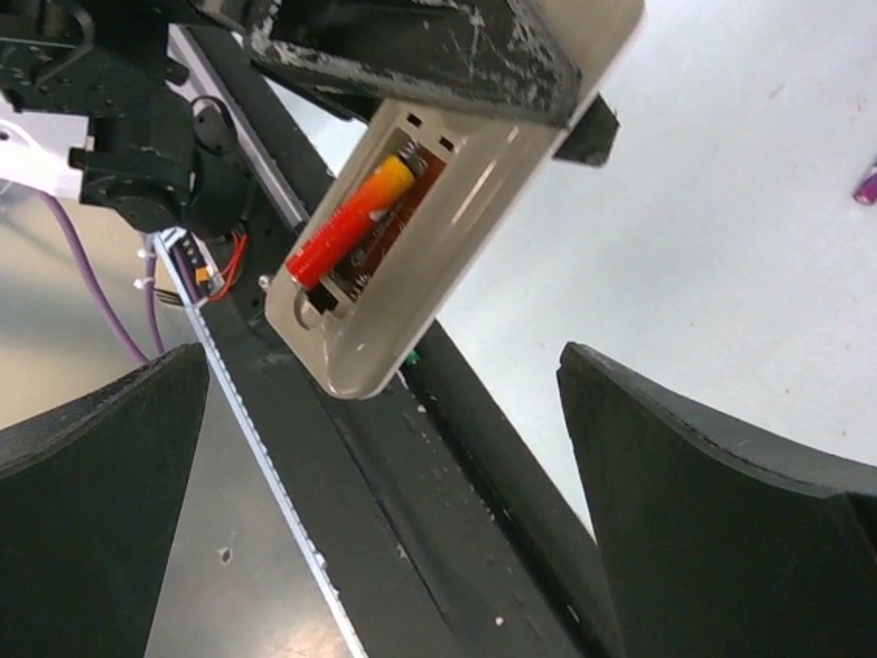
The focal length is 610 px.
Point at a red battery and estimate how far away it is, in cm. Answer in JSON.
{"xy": [391, 182], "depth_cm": 16.4}
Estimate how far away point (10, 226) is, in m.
0.666
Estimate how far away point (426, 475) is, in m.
0.387
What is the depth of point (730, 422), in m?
0.095
